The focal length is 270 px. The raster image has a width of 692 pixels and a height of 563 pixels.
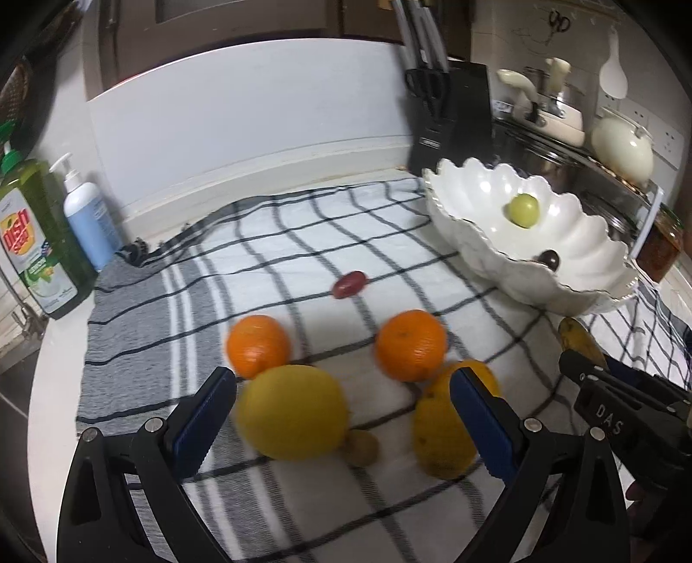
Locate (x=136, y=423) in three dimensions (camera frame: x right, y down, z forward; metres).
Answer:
(-0.162, 0.101, 0.143)

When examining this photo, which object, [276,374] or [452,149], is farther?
[452,149]

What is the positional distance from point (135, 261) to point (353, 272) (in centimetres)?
27.0

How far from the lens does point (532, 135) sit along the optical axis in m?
0.36

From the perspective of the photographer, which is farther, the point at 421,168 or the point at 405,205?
the point at 421,168

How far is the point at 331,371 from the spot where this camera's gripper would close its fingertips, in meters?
0.06

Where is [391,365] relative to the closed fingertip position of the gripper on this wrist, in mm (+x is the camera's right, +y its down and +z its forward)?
(31, 9, 30)

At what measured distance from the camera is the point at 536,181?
308mm

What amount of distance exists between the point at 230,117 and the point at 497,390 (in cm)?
43.4

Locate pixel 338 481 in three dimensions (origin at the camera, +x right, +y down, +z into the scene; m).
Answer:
(-0.003, 0.111, 0.130)

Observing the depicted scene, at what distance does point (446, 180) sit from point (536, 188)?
0.552 feet

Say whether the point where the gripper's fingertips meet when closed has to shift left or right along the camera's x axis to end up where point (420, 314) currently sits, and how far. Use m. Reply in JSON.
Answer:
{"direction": "right", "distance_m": 0.051}

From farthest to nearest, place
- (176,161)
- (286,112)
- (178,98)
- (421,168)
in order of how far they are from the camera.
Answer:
(421,168), (286,112), (176,161), (178,98)

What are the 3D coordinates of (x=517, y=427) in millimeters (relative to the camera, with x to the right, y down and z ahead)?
(54, 41, 62)

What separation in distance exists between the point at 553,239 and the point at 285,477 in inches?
16.59

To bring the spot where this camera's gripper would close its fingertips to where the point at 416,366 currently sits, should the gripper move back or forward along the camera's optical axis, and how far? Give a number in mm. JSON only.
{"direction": "forward", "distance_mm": 24}

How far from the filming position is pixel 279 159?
37.3cm

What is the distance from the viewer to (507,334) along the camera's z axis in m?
0.20

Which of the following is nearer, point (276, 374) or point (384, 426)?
point (276, 374)

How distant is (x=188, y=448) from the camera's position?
0.06 m

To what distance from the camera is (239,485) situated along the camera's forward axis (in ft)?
0.41

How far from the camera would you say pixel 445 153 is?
36.4cm

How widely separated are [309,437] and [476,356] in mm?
143

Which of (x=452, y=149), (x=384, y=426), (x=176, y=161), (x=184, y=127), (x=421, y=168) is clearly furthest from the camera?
(x=421, y=168)

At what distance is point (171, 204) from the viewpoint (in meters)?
0.32

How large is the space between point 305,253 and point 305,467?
0.21 m

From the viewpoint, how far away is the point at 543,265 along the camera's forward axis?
14.7cm
